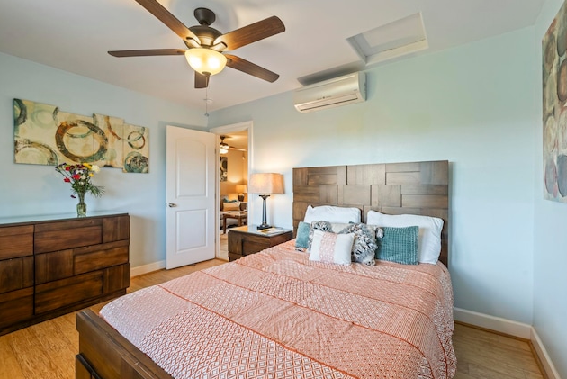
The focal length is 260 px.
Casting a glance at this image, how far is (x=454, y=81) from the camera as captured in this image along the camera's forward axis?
229 centimetres

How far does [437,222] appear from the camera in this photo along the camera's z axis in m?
2.21

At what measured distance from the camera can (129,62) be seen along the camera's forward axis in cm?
263

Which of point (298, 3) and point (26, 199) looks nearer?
point (298, 3)

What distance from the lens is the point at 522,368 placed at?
1.73 meters

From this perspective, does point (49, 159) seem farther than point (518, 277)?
Yes

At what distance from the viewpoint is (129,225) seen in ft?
9.91

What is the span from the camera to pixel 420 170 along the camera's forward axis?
2.39 m

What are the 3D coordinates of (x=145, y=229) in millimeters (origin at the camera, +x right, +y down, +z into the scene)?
(-1945, 561, 3622)

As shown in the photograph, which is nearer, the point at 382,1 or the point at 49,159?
the point at 382,1

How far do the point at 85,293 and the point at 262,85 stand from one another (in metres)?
3.00

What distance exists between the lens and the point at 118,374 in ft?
3.37

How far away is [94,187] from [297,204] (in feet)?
7.85

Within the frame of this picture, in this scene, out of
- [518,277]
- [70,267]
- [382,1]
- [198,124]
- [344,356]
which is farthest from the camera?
[198,124]

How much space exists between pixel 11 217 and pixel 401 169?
3.86 meters

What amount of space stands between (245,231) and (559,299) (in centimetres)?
266

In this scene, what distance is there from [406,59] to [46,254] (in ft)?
12.7

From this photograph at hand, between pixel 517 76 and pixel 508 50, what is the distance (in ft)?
0.74

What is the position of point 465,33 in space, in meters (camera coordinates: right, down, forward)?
(1.49, -1.27, 2.09)

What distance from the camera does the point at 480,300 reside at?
87.6 inches

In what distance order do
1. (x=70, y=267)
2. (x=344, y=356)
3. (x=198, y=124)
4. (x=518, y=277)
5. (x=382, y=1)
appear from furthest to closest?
1. (x=198, y=124)
2. (x=70, y=267)
3. (x=518, y=277)
4. (x=382, y=1)
5. (x=344, y=356)

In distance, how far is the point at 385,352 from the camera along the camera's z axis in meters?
0.92

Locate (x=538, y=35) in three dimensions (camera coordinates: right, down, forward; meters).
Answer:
(1.92, -1.15, 1.91)
